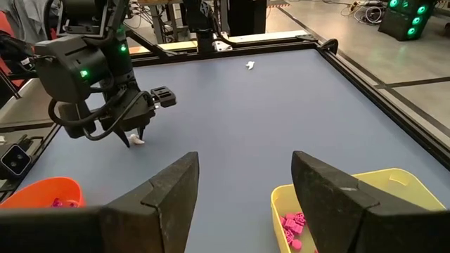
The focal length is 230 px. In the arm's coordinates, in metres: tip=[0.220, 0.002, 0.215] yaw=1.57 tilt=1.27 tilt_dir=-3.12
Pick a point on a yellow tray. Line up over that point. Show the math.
Yellow tray: at (394, 182)
Going straight down, the gripper lands: below the picture
Gap right in the picture: about 0.205 m
Gap up in the picture: about 0.118 m
Picture right, in the arm's axes = (cos(yaw), sin(yaw)) = (cos(1.57), sin(1.57)) = (0.001, 1.000)
Picture up, in the arm's axes = (-sin(yaw), cos(yaw)) = (-1.000, 0.001)
Move = gap right * picture right + gap up * picture up = 0.205 * (0.001, 1.000) + 0.118 * (-1.000, 0.001) = (-0.118, 0.205) m
Target = tip + move = (0.220, 0.002) + (-0.118, 0.205) = (0.102, 0.207) m
Distance to move = sqrt((-0.118)^2 + 0.205^2) = 0.237 m
Lined up before the move (within 0.02 m)? 0.237 >= 0.02, so no
